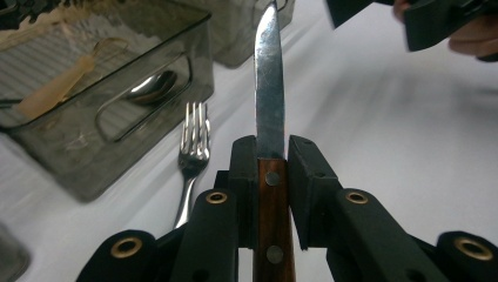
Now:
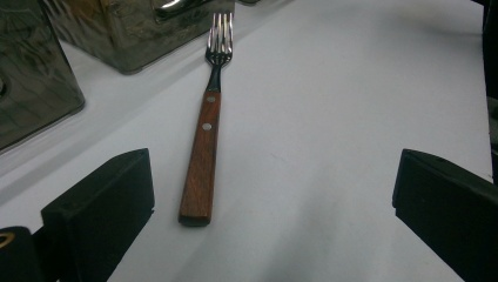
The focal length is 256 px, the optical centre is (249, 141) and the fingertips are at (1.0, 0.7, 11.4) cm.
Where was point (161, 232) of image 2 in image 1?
out of view
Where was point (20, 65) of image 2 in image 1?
out of view
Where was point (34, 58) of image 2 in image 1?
out of view
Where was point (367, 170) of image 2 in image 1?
out of view
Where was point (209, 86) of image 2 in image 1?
[180, 211]
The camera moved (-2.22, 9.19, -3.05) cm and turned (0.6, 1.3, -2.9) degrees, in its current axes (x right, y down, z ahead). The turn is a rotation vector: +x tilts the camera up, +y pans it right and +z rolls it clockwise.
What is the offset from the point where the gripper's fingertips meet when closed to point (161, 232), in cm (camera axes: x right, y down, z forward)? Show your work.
Match in image 1: out of view, so can't triangulate
Estimated depth ~ 12.7 cm
Right of the camera = (x - centre x) * depth / focal length = (161 - 249) * 12.7 / 256 = -4.4 cm
Down from the camera = (y - centre y) * depth / focal length = (232 - 141) * 12.7 / 256 = 4.5 cm
Offset = (right, down, depth) - fingertips = (-4.4, 4.5, 12.7) - (1.0, 0.7, 11.4) = (-5.4, 3.8, 1.3) cm
Between the fingers? no
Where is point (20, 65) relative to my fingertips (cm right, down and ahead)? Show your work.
Match in image 1: out of view, so can't triangulate
Estimated depth ~ 13.2 cm
Right of the camera = (x - centre x) * depth / focal length = (20 - 249) * 13.2 / 256 = -11.8 cm
Down from the camera = (y - centre y) * depth / focal length = (65 - 141) * 13.2 / 256 = -3.9 cm
Offset = (right, down, depth) - fingertips = (-11.8, -3.9, 13.2) - (1.0, 0.7, 11.4) = (-12.8, -4.6, 1.8) cm
Between the fingers? no
